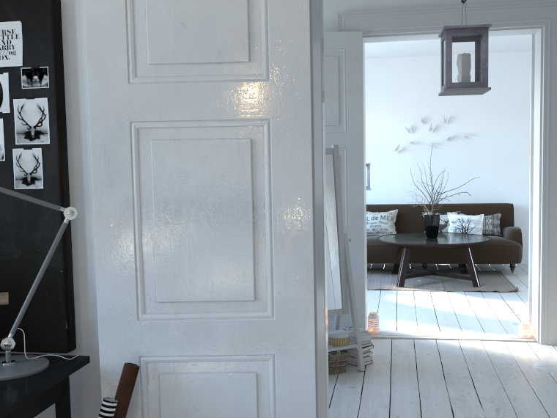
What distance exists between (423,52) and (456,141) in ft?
4.10

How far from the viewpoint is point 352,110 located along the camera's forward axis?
4.89 m

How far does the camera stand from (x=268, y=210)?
77.4 inches

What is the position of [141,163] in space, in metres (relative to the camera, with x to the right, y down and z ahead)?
(-0.42, -0.14, 1.97)

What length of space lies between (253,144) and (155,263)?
471 mm

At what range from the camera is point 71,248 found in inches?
86.1

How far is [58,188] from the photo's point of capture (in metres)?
2.12

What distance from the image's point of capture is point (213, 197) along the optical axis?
197 cm

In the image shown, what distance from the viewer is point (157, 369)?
6.60ft

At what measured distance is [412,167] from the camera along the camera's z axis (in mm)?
8826

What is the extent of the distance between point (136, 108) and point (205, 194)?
0.33 m

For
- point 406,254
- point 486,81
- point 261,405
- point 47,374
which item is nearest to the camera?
point 47,374

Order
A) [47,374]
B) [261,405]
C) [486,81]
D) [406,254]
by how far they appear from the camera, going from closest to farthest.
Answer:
[47,374]
[261,405]
[486,81]
[406,254]

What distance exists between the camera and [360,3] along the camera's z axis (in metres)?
4.93

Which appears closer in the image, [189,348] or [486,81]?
[189,348]

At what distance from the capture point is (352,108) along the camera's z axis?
489cm

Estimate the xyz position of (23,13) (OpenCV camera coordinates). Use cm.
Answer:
(-82, -63, 211)

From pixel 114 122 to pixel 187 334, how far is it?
0.68m

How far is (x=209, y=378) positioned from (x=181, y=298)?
0.86 ft

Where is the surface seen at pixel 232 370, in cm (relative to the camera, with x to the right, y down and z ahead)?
(-14, 50, 201)

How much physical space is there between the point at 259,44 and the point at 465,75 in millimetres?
1624

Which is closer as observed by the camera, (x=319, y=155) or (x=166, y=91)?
(x=166, y=91)

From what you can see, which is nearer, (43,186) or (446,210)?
(43,186)
